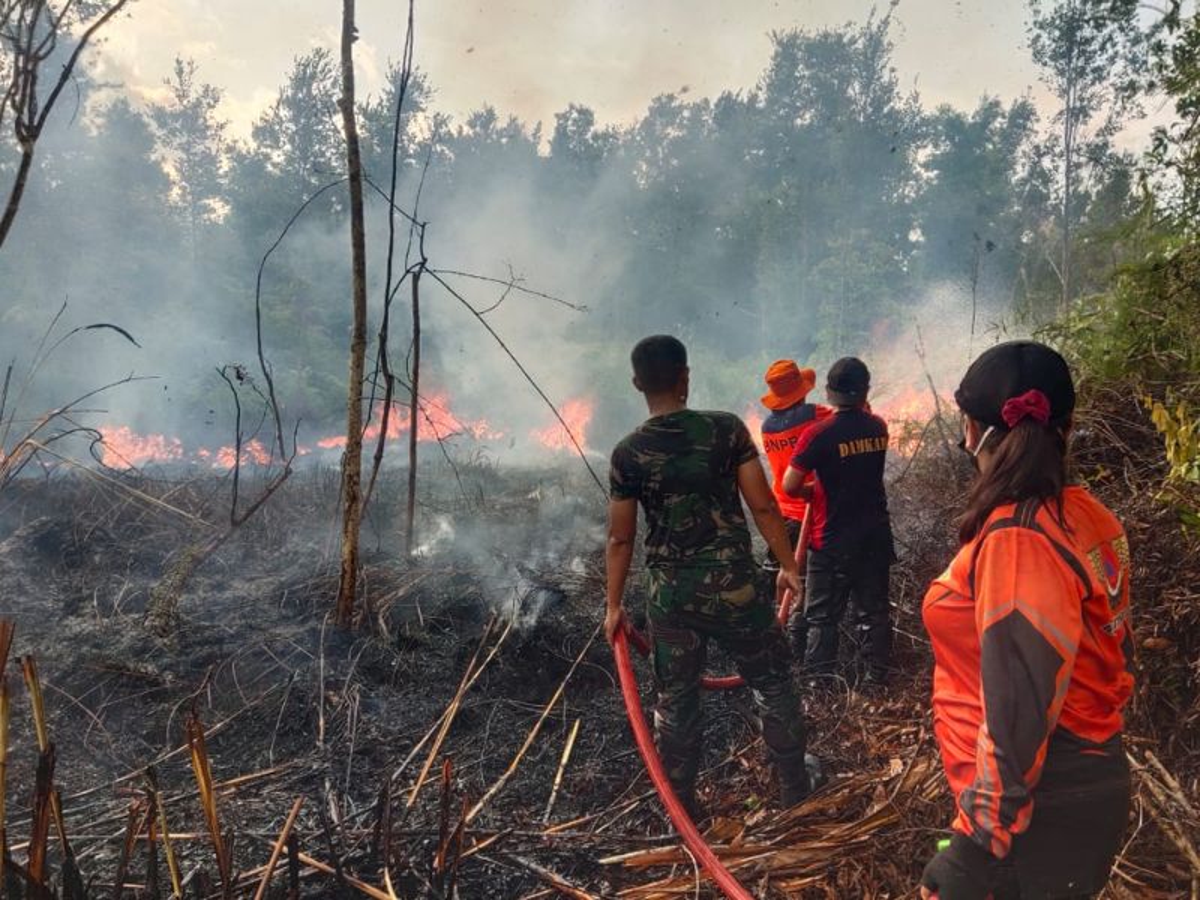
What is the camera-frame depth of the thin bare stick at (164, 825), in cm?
190.8
